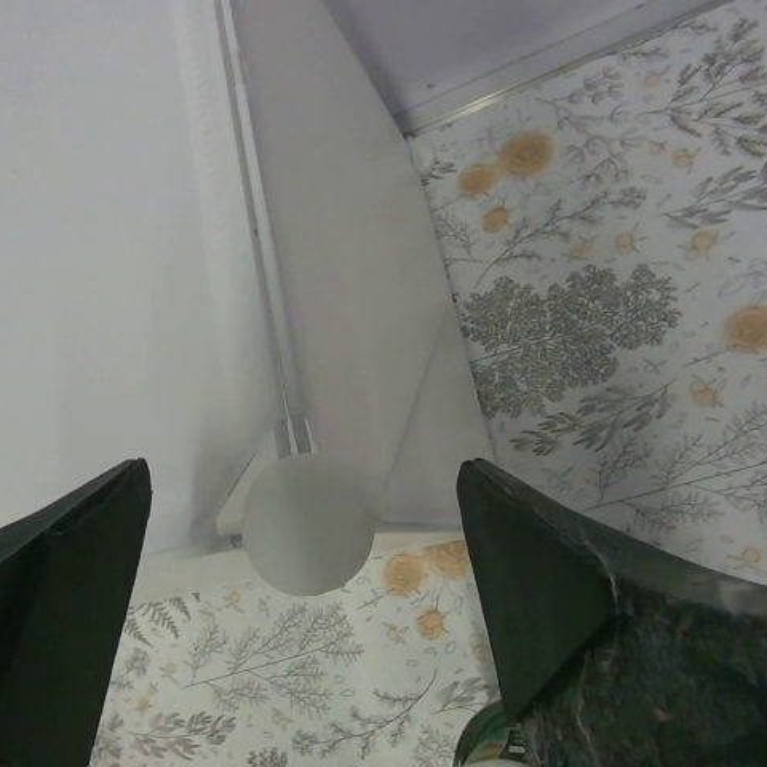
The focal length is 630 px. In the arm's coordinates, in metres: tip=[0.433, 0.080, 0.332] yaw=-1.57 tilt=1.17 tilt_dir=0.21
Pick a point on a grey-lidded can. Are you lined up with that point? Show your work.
Grey-lidded can: pixel (491, 739)
Spot straight below the gripper: (304, 468)
Gap right in the image ~ 0.001 m
Gap up in the image ~ -0.102 m
Image right, in the arm's axes = (cos(yaw), sin(yaw)) = (cos(-1.57), sin(-1.57)) = (0.001, -1.000)
Image up, in the arm's axes = (-sin(yaw), cos(yaw)) = (1.000, 0.001)
Move = gap right * image right + gap up * image up = 0.001 * (0.001, -1.000) + (-0.102) * (1.000, 0.001) = (-0.102, -0.001) m
New position = tip + move = (0.433, 0.080) + (-0.102, -0.001) = (0.331, 0.079) m
Distance to move = sqrt((-0.102)**2 + (-0.001)**2) = 0.102 m
Lined up (within 0.02 m)? 0.102 >= 0.02, so no
